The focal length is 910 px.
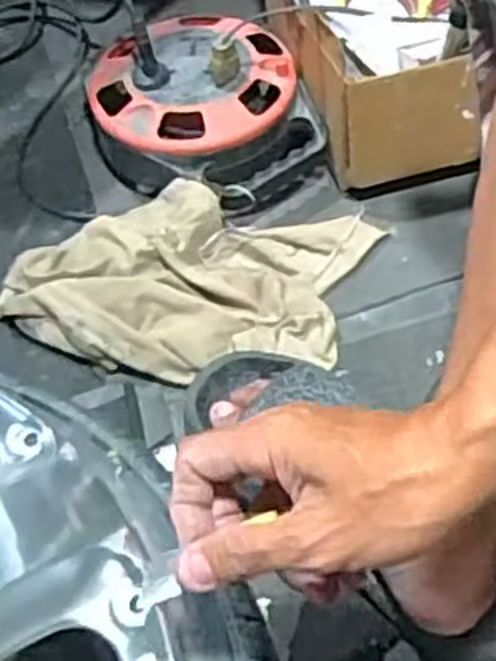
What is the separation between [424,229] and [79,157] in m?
0.371

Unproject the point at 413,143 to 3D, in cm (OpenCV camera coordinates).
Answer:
(15.4, -17.3, 82.0)

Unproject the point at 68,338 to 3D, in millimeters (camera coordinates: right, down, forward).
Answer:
(-149, 4, 766)

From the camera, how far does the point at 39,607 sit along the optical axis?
15.82 inches

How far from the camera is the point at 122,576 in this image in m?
0.428

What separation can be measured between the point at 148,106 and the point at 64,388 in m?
0.272

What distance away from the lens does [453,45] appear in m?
0.770

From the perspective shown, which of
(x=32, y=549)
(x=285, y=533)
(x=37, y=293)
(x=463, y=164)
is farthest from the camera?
(x=463, y=164)

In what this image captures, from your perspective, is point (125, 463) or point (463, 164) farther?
point (463, 164)

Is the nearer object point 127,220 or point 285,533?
point 285,533

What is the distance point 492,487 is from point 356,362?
0.390 meters

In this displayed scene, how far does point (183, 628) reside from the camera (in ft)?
1.613

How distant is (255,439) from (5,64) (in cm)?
79.4

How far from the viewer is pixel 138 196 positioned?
35.93 inches

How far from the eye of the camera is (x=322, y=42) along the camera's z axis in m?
0.772

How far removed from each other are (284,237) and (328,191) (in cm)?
9.1

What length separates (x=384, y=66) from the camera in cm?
77.9

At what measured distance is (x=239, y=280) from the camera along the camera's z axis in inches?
31.26

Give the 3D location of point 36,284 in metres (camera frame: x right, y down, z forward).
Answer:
(-0.181, -0.042, 0.786)

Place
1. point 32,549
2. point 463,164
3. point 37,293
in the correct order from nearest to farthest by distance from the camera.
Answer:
point 32,549
point 37,293
point 463,164

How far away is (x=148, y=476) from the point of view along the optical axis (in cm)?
54.6
